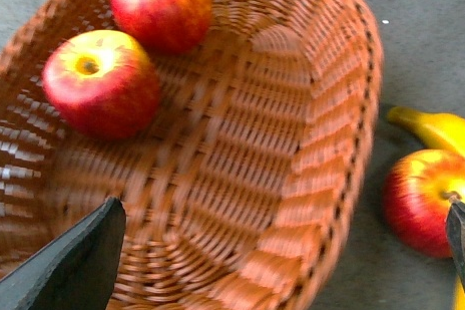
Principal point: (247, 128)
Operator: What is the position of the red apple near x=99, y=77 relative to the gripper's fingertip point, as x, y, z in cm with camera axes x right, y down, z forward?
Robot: (-9.8, -5.2, 14.1)
